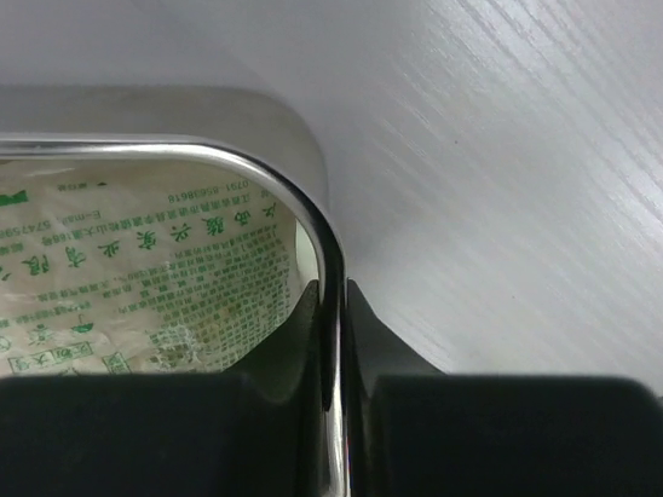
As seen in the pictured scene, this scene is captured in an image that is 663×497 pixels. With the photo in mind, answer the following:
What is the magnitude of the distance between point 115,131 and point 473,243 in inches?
4.16

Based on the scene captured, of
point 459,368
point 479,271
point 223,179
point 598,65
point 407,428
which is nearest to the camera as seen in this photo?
point 407,428

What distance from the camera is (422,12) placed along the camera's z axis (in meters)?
0.105

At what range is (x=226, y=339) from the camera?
15.3cm

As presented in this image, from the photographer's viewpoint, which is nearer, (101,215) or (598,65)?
(598,65)

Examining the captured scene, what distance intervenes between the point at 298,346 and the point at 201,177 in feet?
0.204

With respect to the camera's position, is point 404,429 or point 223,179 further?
point 223,179

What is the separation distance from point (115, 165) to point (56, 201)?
2.0 cm

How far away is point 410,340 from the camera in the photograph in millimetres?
172

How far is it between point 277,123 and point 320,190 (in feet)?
0.070

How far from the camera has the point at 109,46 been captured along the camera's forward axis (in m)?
0.114

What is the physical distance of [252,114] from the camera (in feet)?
0.389

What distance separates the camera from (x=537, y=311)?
160 millimetres

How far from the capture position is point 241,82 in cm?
11.8

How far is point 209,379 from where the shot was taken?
34 mm

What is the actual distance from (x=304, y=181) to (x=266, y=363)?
0.181 feet

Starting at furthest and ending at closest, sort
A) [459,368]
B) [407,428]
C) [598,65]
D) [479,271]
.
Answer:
[459,368] > [479,271] > [598,65] > [407,428]

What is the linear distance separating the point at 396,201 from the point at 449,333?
6.0cm

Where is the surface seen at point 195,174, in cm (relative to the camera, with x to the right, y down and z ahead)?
(-3.8, -2.1, 13.0)

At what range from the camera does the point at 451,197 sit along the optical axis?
135 millimetres

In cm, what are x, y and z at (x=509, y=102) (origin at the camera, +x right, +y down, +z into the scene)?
(4.5, -3.7, 11.6)

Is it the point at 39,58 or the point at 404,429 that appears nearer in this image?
the point at 404,429

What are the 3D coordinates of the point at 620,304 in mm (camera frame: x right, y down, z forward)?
(97, 19, 156)
